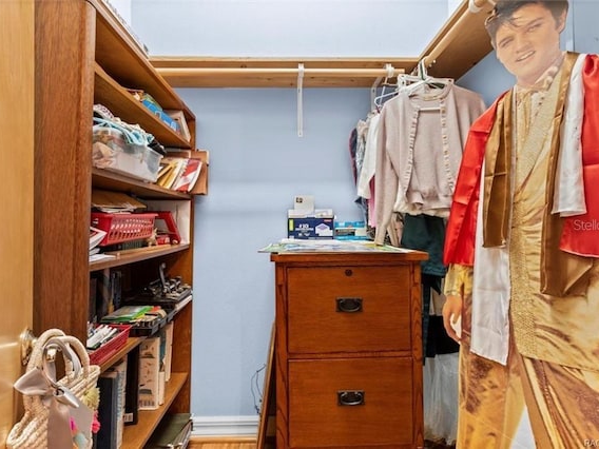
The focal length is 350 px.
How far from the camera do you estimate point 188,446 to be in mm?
1713

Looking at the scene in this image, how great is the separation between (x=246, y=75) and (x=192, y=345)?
135 cm

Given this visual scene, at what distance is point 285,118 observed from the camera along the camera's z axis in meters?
1.82

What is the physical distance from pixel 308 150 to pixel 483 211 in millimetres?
1096

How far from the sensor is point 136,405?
129 cm

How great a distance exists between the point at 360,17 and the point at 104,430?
2.07 m

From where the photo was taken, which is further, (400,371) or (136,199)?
(136,199)

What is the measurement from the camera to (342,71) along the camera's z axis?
1521 millimetres

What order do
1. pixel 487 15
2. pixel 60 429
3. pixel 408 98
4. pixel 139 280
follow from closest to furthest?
1. pixel 60 429
2. pixel 487 15
3. pixel 408 98
4. pixel 139 280

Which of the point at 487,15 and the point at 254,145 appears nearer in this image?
the point at 487,15

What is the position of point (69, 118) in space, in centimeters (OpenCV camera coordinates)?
(-49, -23, 75)

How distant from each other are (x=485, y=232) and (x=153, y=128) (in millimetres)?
1271

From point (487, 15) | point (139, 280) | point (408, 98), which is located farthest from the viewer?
point (139, 280)

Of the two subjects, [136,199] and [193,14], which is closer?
[136,199]

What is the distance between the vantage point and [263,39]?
1.82 meters

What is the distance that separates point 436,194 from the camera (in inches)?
50.1

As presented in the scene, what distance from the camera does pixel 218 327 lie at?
181cm

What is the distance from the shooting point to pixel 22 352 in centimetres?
55

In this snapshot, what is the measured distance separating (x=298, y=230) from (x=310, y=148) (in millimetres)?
435

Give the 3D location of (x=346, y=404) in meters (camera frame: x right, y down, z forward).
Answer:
(0.14, 0.53, 1.04)

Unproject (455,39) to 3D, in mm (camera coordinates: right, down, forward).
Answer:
(550, -654, 1243)

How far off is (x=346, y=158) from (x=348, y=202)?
9.1 inches

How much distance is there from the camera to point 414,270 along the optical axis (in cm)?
108
